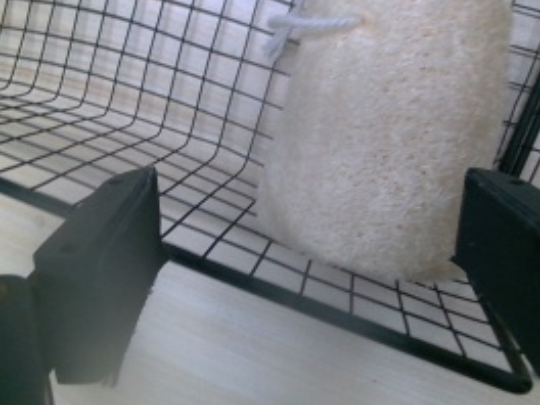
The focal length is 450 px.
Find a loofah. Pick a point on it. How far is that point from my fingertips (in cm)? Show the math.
Where the fingertips would meet: pixel (304, 193), depth ≈ 11.2 cm
Loofah: pixel (389, 115), depth ≈ 11.0 cm
Ahead = object depth - fingertip depth = 11.0 - 11.2 = -0.2 cm
Right of the fingertips ≈ 2.1 cm
Down from the fingertips ≈ -1.9 cm
Total distance = √(ahead² + right² + down²) = √((-0.2)² + 2.1² + (-1.9)²) = 2.8 cm
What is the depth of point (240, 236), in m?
0.192
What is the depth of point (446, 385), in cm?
17.9
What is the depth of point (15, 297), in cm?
6.2
